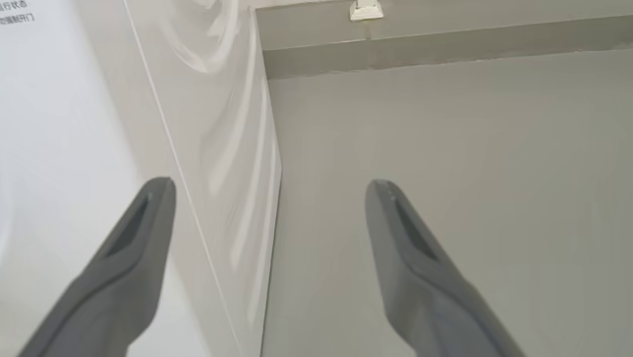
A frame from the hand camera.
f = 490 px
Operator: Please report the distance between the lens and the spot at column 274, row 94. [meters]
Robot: Its depth is about 1.073 meters.
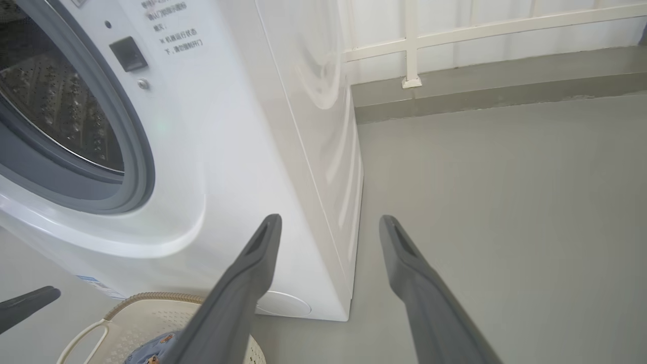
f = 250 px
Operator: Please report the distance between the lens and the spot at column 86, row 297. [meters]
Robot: Its depth is about 0.663 meters.
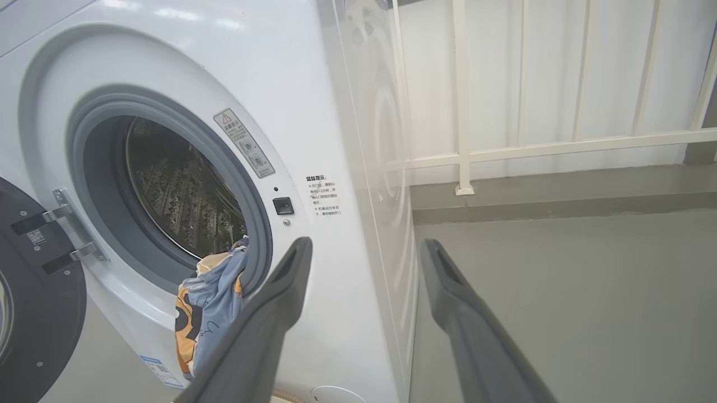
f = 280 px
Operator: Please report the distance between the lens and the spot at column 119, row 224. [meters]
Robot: Its depth is about 0.457 meters.
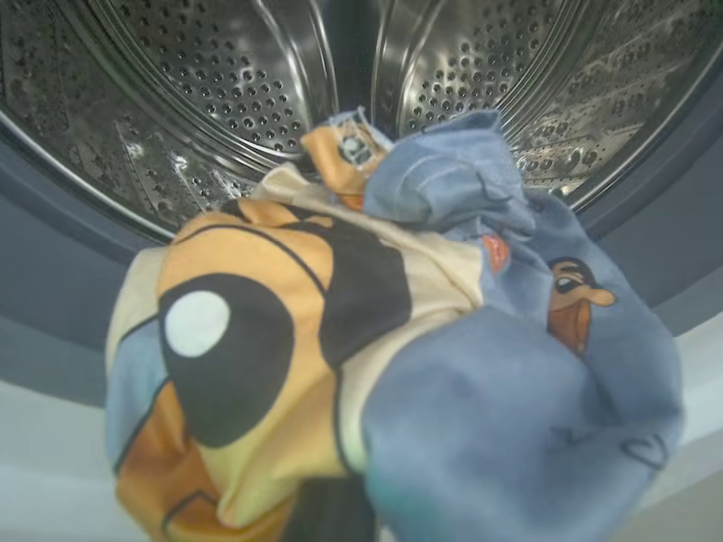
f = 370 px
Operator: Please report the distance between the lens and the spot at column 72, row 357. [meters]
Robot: Its depth is about 0.126 meters.
